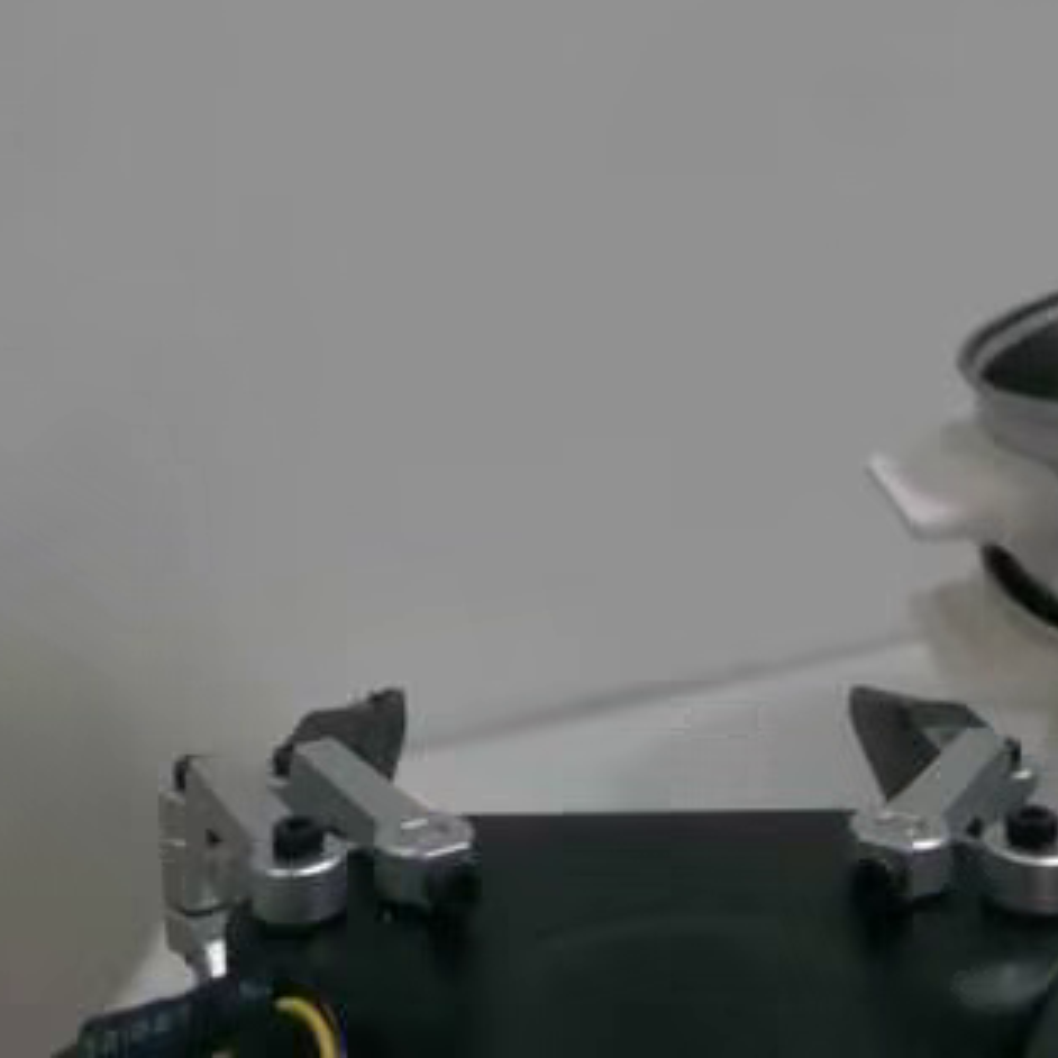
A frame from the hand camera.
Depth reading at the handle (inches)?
13.3 inches
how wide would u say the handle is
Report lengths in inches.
1.9 inches
